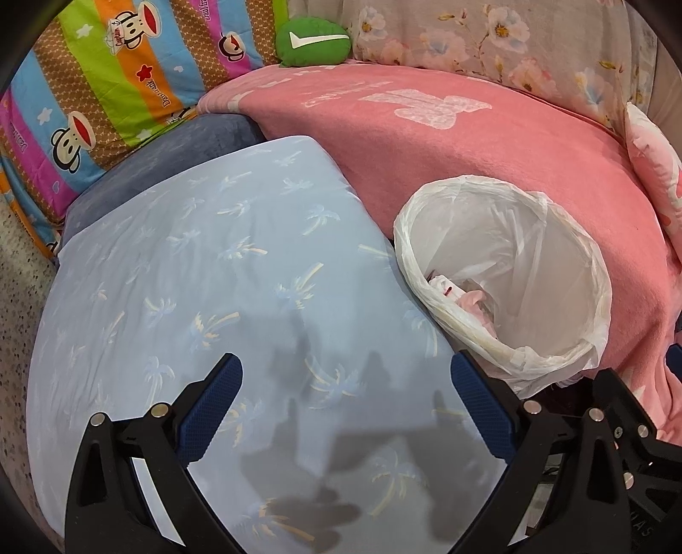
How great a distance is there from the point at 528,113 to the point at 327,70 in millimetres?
680

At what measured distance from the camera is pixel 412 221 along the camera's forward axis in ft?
0.838

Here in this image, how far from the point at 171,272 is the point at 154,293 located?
1.29 inches

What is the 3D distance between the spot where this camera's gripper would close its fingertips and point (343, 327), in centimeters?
7.5

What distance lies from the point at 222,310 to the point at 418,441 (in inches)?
7.77

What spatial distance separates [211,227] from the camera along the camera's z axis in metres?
0.300

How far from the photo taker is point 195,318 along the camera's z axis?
0.219 metres

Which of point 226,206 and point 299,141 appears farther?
point 299,141

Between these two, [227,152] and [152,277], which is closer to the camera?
[152,277]

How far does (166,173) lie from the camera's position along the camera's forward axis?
1.801 feet

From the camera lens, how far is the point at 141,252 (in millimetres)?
288

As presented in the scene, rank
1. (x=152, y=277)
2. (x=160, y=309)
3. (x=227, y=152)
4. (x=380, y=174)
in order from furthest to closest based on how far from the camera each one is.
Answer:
1. (x=227, y=152)
2. (x=380, y=174)
3. (x=152, y=277)
4. (x=160, y=309)

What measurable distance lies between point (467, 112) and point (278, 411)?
0.559 m

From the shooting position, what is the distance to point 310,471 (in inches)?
5.54

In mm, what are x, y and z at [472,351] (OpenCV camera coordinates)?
(98, 57, 182)

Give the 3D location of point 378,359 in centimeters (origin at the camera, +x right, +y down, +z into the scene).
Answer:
(2.3, 6.0, 18.7)

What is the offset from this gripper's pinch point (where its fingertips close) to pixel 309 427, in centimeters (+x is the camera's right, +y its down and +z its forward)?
(-2.6, 6.9, 2.9)

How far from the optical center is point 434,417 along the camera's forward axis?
15.7 cm

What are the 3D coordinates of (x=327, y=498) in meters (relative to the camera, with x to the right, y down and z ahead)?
(-0.013, 0.146, 0.128)

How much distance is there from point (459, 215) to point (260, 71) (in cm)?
110.5

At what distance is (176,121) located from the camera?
75.2 cm

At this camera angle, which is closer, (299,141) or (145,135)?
(299,141)

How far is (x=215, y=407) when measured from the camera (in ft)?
0.265

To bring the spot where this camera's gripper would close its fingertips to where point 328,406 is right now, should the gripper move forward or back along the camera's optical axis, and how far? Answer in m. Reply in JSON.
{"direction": "forward", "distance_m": 0.038}

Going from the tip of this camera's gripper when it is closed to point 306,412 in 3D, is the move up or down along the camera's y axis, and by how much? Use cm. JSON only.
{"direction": "down", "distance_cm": 6.0}

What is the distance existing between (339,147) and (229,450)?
19.39 inches

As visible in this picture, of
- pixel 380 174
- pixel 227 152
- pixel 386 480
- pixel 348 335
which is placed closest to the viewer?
pixel 386 480
